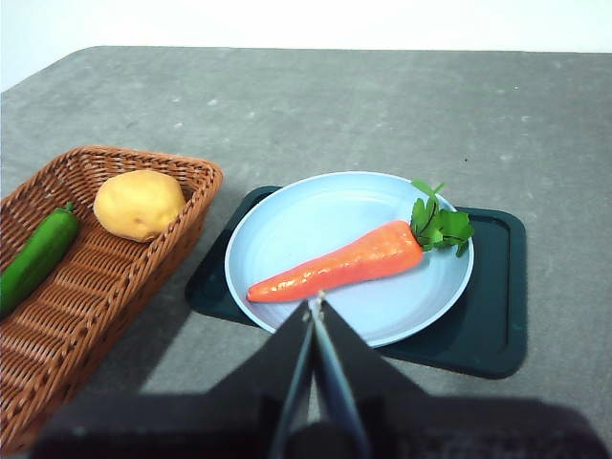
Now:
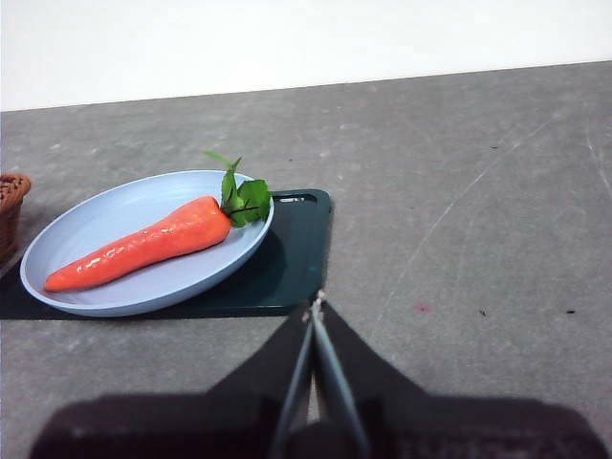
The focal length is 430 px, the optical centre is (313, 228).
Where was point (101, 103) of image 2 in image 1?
[248, 48]
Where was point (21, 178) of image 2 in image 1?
[214, 169]
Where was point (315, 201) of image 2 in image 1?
[507, 230]
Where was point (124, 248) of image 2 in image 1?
[322, 271]
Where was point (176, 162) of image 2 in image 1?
[338, 142]
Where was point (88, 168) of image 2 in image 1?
[250, 137]
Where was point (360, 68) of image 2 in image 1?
[543, 35]
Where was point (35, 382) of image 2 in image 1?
hidden
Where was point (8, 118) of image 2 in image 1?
[158, 55]
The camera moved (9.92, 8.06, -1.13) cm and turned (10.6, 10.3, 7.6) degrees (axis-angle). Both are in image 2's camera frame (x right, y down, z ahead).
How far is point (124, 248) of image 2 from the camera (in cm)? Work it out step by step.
In image 1: (322, 271)
Lens distortion: small
Without the rotation = (322, 271) rotated by (-10.6, -10.3, -7.6) degrees = (254, 358)
Disparity in x = 254 - 124 = 130 px
Pixels from centre = 254 - 313 = -59 px
Depth = (focal length * move right - pixels from centre * move ahead) / disparity = (430 * 9.92 - (-59) * (-1.13)) / 130 = (4265.6 - 66.67) / 130 = 4198.93 / 130 = 32.3 cm
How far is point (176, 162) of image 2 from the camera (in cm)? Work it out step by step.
In image 1: (338, 142)
Lens distortion: small
Without the rotation = (338, 142) rotated by (-10.6, -10.3, -7.6) degrees = (254, 225)
Disparity in x = 254 - 176 = 78 px
Pixels from centre = 254 - 313 = -59 px
Depth = (focal length * move right - pixels from centre * move ahead) / disparity = (430 * 9.92 - (-59) * (-1.13)) / 78 = (4265.6 - 66.67) / 78 = 4198.93 / 78 = 53.8 cm
